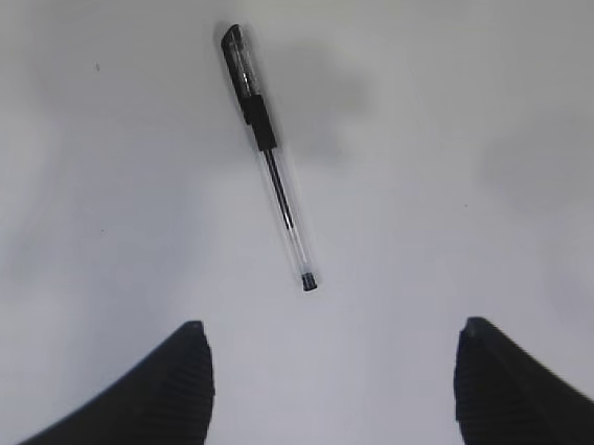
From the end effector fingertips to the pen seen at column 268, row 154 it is 18.0 cm.
